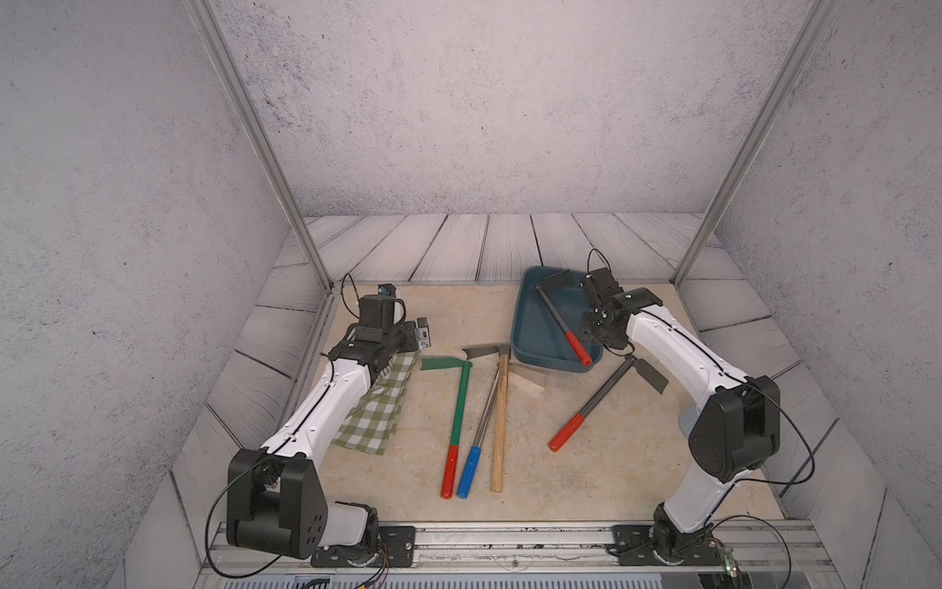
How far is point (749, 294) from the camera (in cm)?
94.1
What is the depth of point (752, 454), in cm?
48.3
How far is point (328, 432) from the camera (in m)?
0.491
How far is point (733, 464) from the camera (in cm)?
47.6
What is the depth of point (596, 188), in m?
1.019
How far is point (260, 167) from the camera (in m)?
0.924
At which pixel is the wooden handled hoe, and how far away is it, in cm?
(475, 349), 105.6 cm
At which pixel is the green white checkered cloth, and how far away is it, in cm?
(372, 428), 90.6 cm
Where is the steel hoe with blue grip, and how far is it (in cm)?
(471, 461), 84.2 cm
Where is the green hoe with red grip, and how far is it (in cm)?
(451, 464), 83.7 cm
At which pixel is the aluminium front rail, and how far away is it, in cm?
(751, 549), 75.9 cm
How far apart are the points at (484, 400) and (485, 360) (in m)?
0.125
